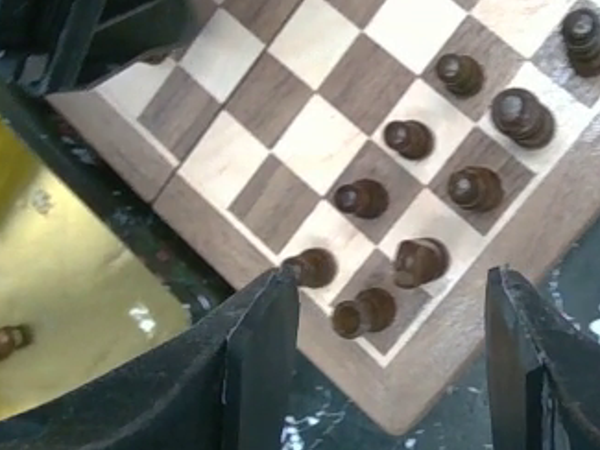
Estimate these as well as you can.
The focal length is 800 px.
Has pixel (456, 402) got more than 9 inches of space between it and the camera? Yes
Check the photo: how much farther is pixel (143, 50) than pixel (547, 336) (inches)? About 7.4 inches
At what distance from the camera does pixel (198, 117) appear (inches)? About 13.6 inches
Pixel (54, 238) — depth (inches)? About 15.9 inches
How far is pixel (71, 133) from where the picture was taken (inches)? About 14.7 inches
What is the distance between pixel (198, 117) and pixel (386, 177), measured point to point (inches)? About 3.4 inches
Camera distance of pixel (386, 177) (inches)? About 12.2 inches
